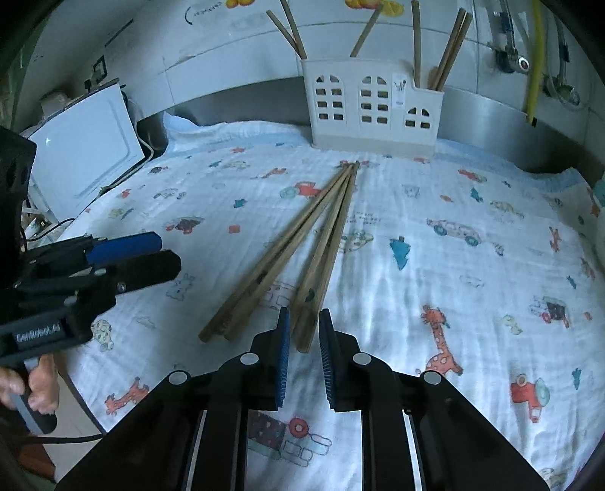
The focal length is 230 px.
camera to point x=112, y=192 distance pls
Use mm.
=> 349 mm
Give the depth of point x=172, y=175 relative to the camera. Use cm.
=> 34.4 cm
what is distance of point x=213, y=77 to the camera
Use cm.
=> 36.2 cm
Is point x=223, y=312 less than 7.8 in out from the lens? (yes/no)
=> yes
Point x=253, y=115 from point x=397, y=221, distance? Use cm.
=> 37.2 cm
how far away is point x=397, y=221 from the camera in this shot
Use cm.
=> 19.3 cm
